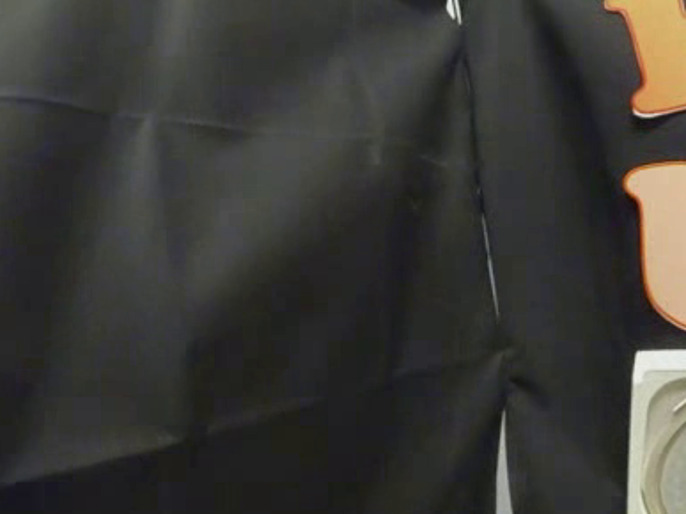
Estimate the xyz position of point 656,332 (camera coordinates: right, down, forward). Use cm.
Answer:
(50.8, 13.2, 81.4)

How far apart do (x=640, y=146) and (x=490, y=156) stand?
30.5 cm

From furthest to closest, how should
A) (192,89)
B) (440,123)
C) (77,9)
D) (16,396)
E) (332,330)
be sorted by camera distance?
(440,123)
(332,330)
(192,89)
(77,9)
(16,396)

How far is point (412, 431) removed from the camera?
33.27 inches

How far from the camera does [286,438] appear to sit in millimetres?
684

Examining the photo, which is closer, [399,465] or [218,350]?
[218,350]

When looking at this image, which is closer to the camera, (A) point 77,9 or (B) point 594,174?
(A) point 77,9

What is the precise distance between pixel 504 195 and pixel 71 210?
0.767 meters

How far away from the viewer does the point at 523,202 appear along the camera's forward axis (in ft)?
3.307

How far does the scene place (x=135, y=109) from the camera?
60.7 cm

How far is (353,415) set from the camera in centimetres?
76.9

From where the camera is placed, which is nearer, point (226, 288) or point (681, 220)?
point (226, 288)

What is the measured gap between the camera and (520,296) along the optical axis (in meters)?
1.010

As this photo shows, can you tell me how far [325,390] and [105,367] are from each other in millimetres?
310

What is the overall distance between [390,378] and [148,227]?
1.449 feet

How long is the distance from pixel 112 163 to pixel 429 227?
54.0 centimetres

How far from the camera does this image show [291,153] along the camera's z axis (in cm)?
76.0

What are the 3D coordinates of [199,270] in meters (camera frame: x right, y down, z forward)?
(-0.165, 0.013, 0.635)

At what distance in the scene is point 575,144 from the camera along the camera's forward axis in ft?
3.126

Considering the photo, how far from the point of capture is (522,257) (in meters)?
1.007

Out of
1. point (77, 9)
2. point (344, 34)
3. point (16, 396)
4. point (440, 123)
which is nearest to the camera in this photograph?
point (16, 396)

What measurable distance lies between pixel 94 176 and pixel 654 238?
2.619 feet

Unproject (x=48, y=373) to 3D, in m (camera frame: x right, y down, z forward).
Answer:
(-0.299, 0.113, 0.501)
